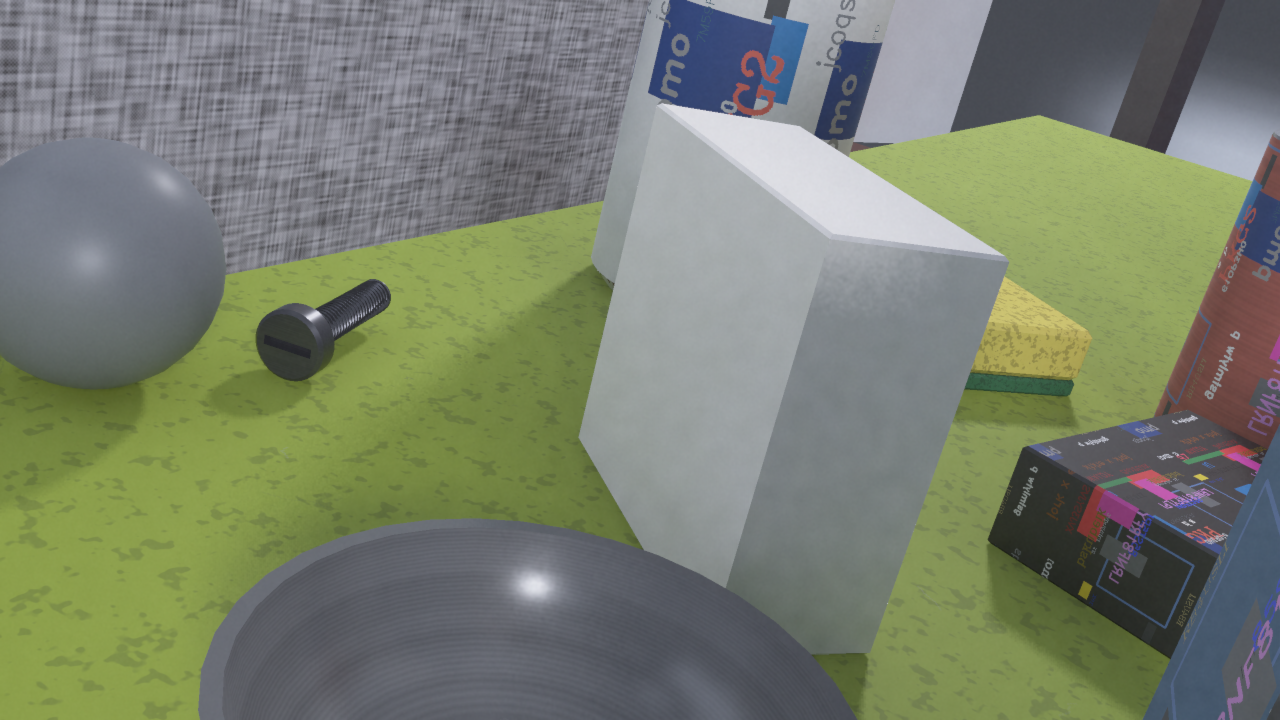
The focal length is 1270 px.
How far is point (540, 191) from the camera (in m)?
1.014
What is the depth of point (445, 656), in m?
0.218
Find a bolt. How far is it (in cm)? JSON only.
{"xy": [312, 332], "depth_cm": 31.5}
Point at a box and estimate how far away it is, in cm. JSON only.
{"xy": [782, 368], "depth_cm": 23.1}
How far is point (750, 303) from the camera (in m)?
0.245
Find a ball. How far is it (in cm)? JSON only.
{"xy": [103, 263], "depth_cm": 26.4}
